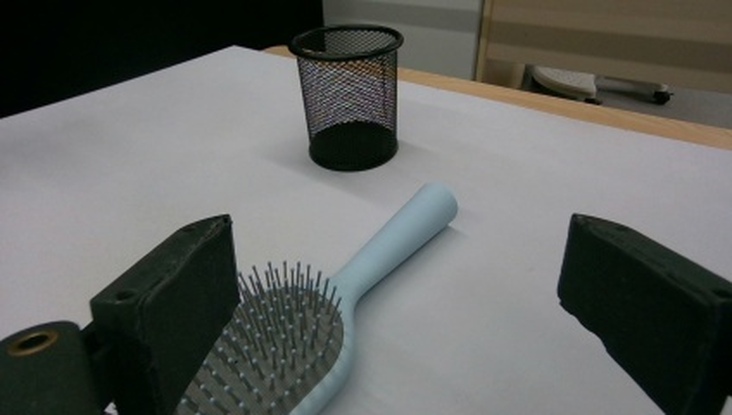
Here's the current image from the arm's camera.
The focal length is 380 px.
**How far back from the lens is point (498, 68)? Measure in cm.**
Roughly 160.2 cm from the viewpoint.

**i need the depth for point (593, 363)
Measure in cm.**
Approximately 17.8 cm.

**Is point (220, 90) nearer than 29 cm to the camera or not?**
no

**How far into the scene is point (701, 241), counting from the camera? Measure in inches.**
About 9.3 in.

